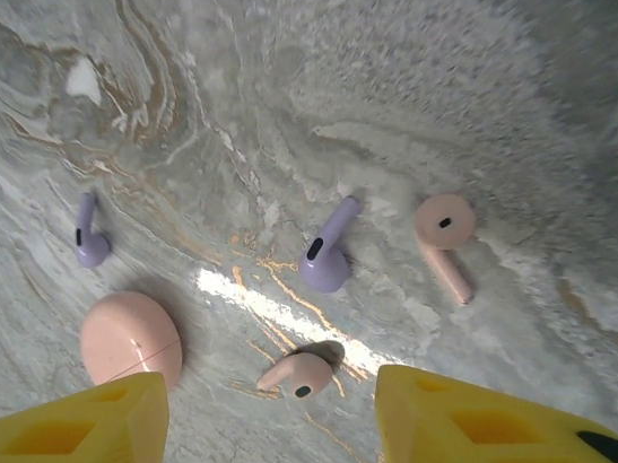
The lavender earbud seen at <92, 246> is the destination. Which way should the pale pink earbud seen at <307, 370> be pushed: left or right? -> Left.
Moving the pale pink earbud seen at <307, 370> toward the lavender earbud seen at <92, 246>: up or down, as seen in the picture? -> Up.
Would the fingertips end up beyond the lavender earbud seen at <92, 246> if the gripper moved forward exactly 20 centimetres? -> Yes.
